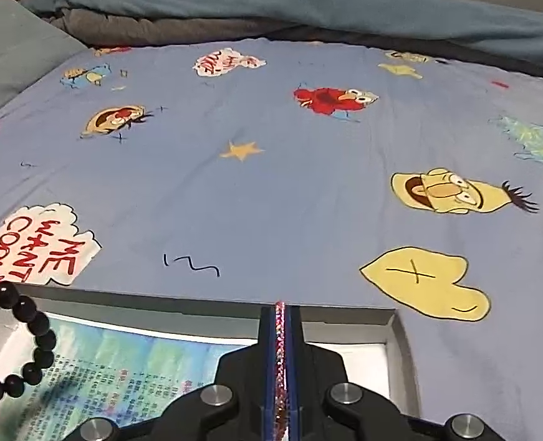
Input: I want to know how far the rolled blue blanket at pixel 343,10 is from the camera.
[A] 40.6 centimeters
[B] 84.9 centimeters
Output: B
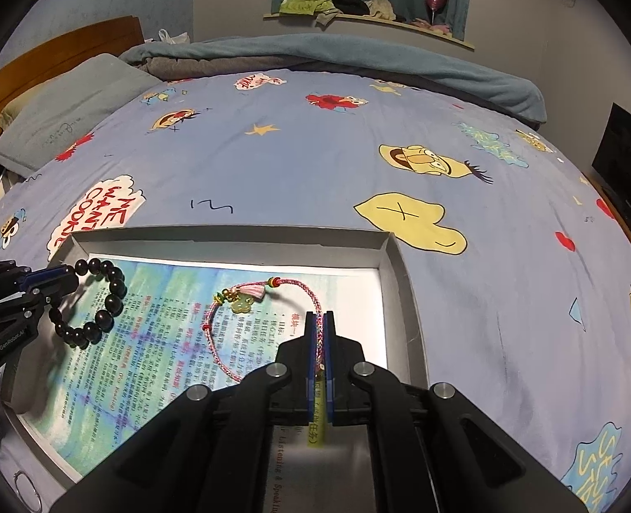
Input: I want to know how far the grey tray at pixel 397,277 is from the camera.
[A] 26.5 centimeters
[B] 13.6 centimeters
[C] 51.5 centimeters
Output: B
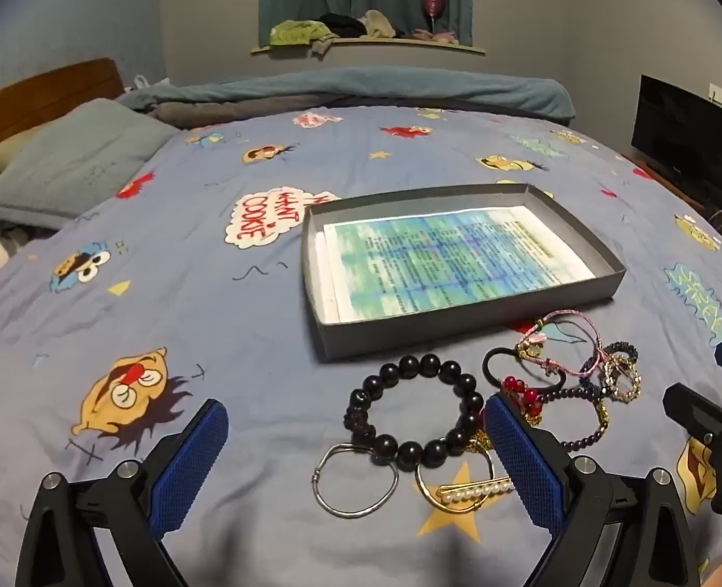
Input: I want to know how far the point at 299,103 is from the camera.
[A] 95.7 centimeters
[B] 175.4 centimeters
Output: A
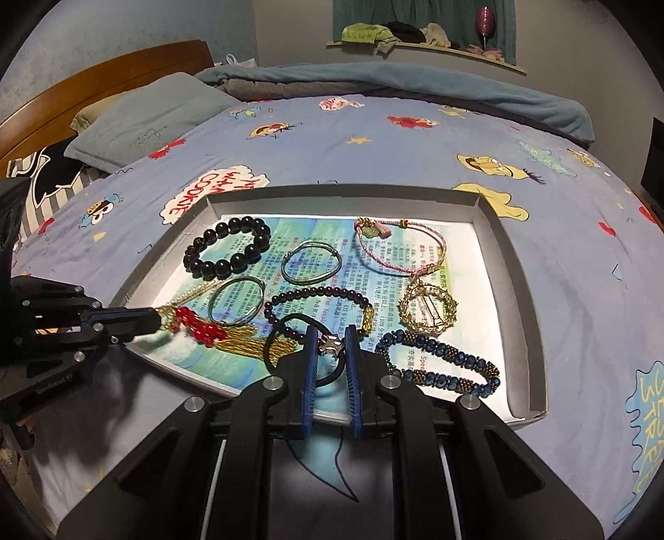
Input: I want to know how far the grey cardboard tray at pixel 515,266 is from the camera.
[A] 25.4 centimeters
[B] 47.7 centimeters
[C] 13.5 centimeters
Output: C
